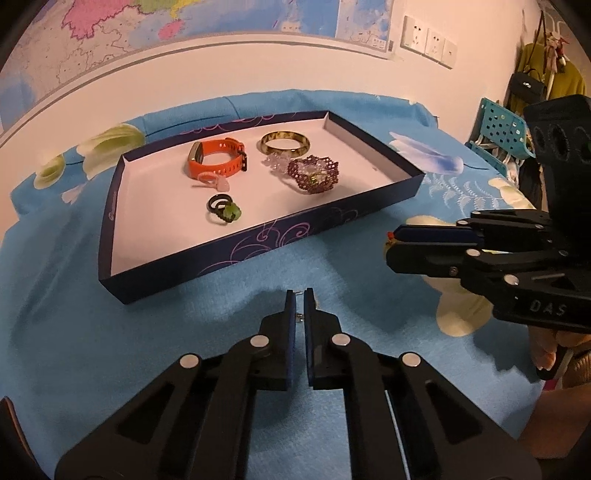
How far does the dark blue tray at column 259, row 240 lie from the point of view of this shot, in cm? Round it. Digits only. Answer: 15
Estimate how far from the lens the green stone at column 227, row 212 is. [cm] Round it. Digits only. Answer: 18
Let me know the depth of point column 298, row 406. [cm] Round it. Digits only. Answer: 10
Any idea how far point column 415, row 103 is from the green stone at column 227, row 212, in cm? Round it. Digits only. Answer: 57
Estimate depth: point column 195, row 154. [cm] Round it. Digits only. Answer: 20
What is the distance between the dark blue tray at column 259, row 240 and point column 212, row 316, measured point to point, in cm? Round it. Digits only. Answer: 6
